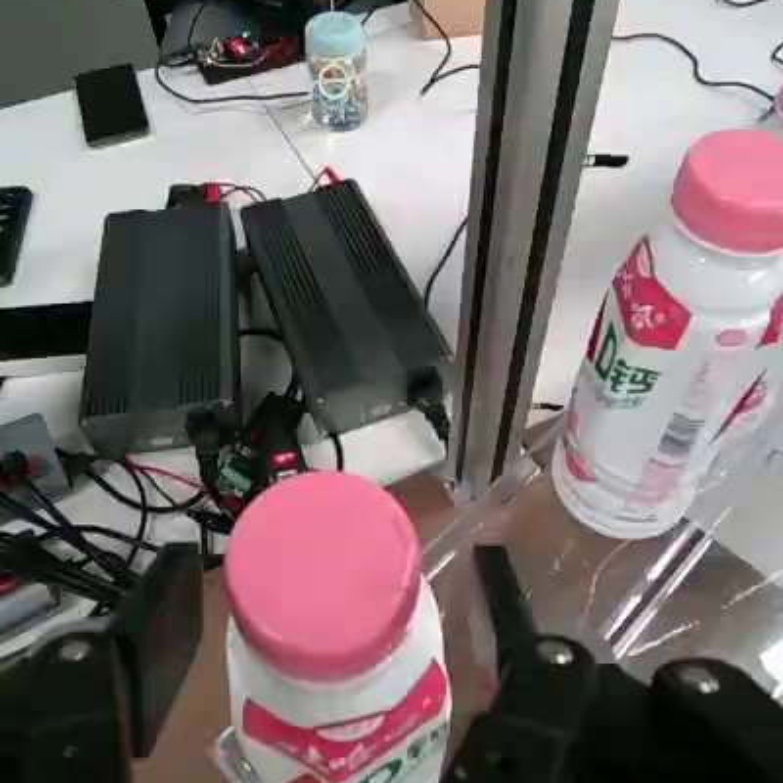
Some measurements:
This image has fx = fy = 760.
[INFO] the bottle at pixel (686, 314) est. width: 53 millimeters
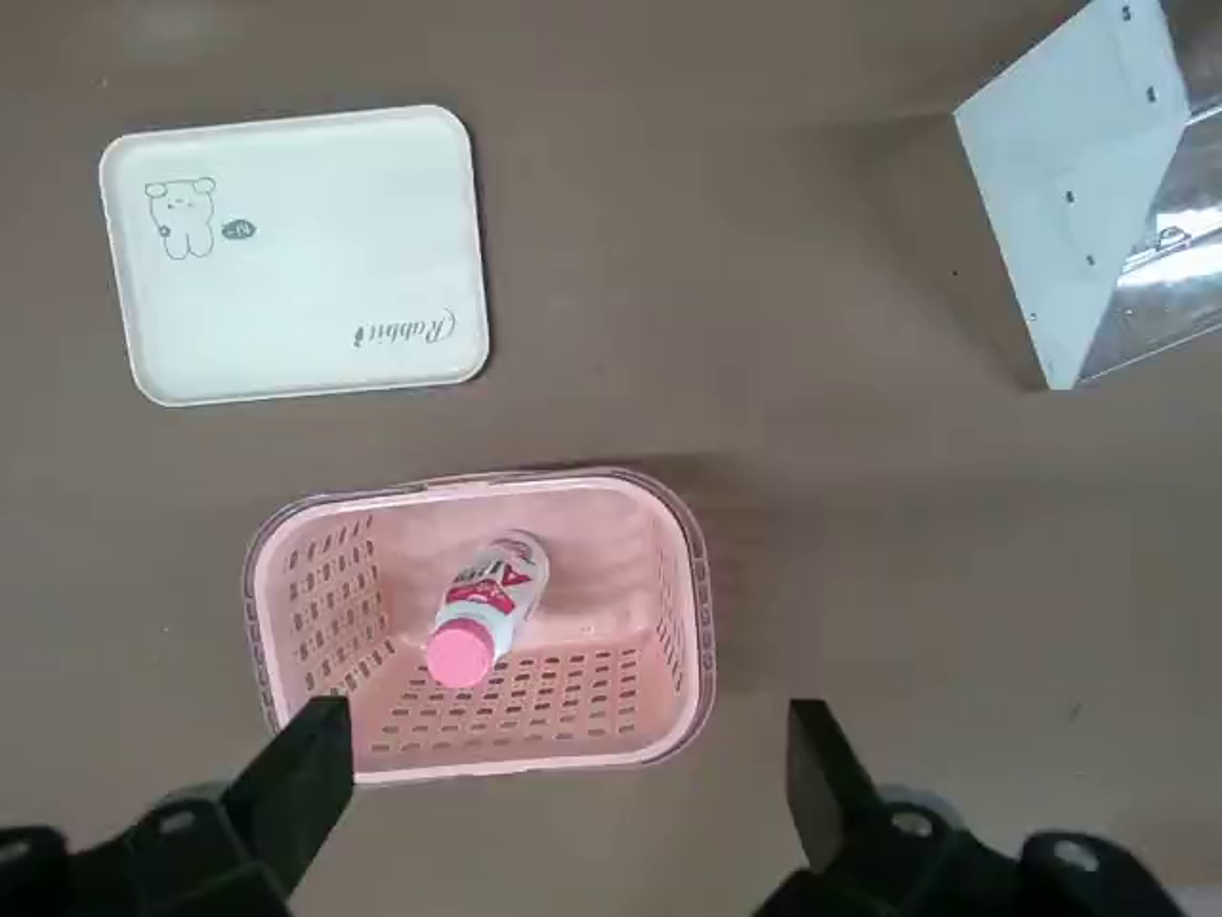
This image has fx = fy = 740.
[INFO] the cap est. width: 40 millimeters
